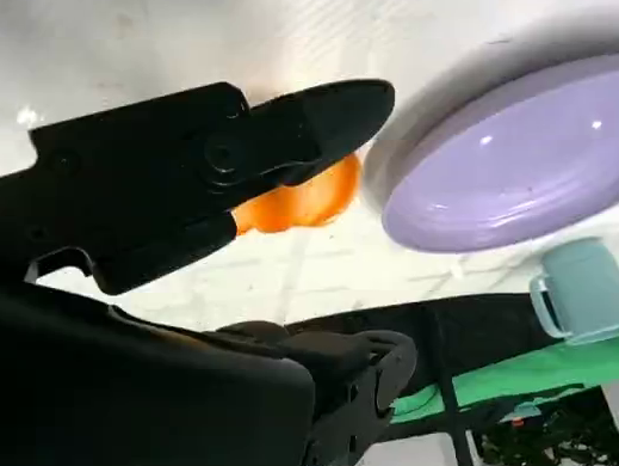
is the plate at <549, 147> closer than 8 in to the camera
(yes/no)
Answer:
No.
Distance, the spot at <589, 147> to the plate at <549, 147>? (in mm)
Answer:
It comes to 31 mm.
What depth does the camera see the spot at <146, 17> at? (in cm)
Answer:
The spot at <146, 17> sits about 17.9 cm away.
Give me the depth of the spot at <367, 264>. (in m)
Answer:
About 0.445 m.
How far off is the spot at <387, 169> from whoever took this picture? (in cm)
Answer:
That's 30.0 cm.
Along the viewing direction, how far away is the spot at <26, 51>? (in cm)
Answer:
Roughly 18.3 cm.
